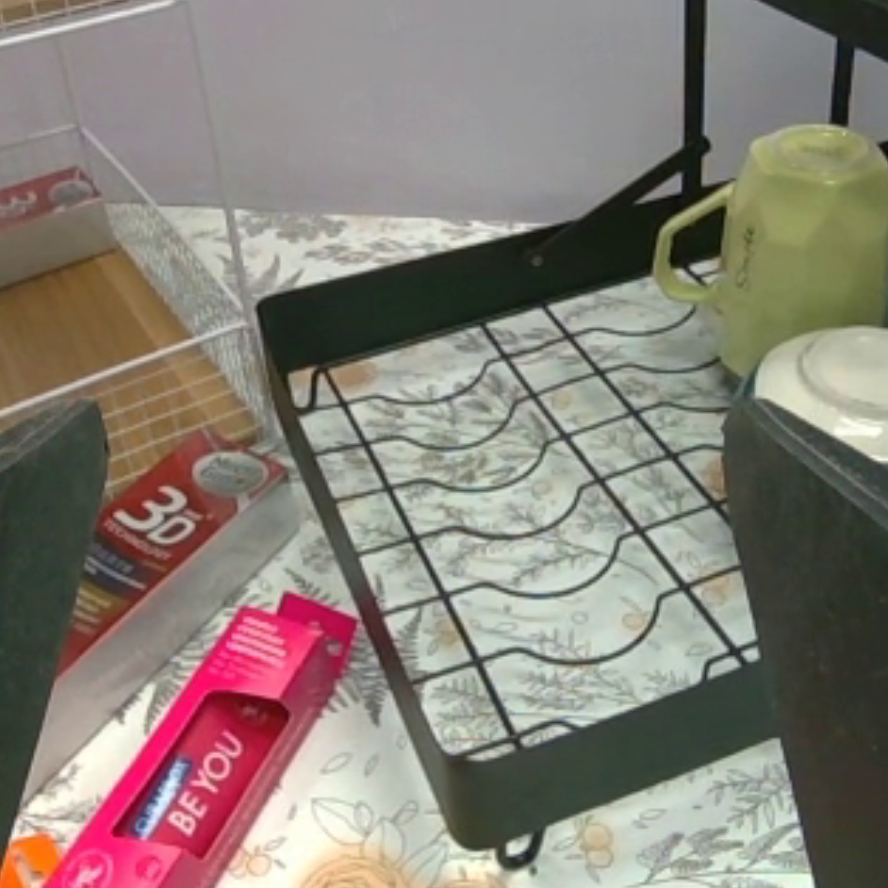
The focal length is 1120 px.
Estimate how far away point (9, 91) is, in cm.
83.7
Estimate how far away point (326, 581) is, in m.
0.500
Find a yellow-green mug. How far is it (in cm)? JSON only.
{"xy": [810, 202], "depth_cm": 49.3}
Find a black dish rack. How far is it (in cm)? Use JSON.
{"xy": [592, 411], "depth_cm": 55.9}
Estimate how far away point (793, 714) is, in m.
0.121
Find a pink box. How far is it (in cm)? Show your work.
Pixel: (165, 835)
Edge pixels: (139, 755), (248, 831)
Span in pixels = sqrt((248 - 139)^2 + (831 - 755)^2) = 133 px
Physical span: about 4.7 cm
Depth = focal length * physical span / span in pixels = 1120 * 4.7 / 133 = 39.6 cm
